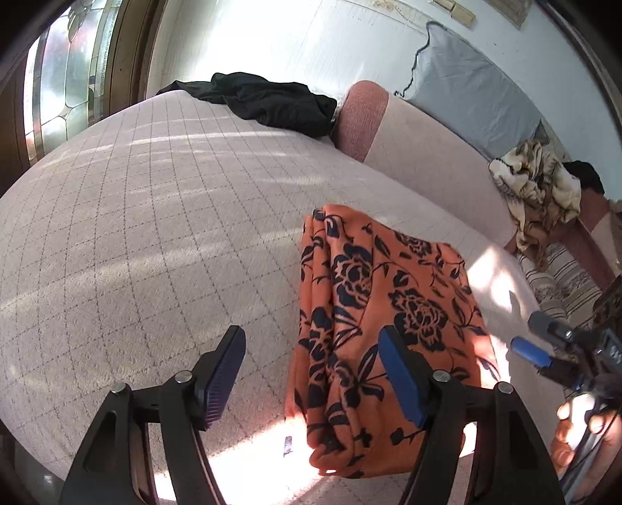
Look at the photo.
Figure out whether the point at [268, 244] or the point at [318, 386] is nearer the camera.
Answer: the point at [318, 386]
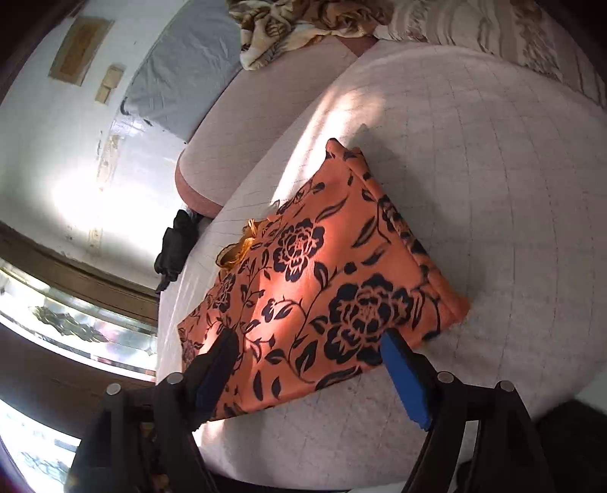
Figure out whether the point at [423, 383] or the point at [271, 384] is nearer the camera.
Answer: the point at [423, 383]
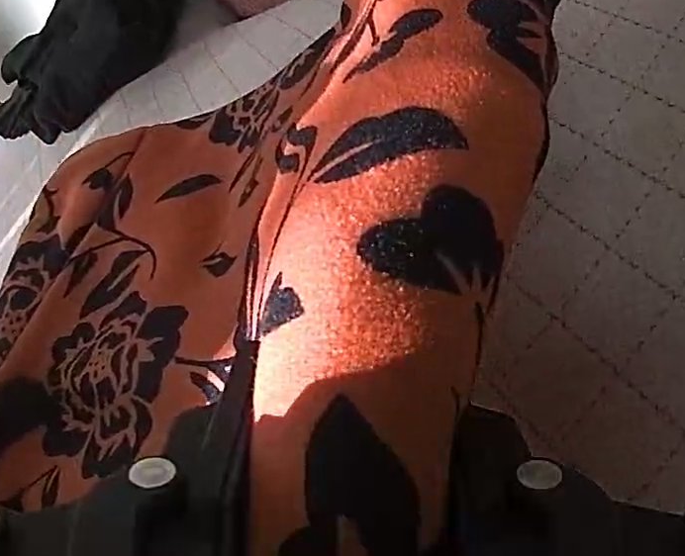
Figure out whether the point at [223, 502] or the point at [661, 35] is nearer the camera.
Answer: the point at [223, 502]
